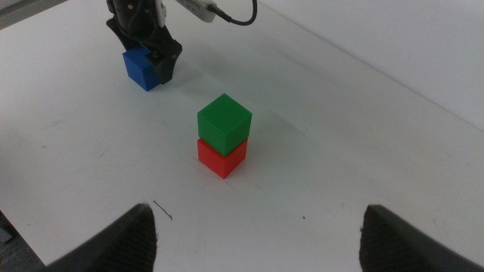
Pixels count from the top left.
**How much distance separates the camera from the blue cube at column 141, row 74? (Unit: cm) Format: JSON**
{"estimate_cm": 54.8}

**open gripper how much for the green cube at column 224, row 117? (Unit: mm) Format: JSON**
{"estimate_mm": 69}

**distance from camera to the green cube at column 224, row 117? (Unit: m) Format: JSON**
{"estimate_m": 0.426}

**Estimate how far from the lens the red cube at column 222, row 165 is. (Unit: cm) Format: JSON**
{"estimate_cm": 46.8}

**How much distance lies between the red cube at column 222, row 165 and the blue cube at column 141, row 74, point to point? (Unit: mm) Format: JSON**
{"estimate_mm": 208}

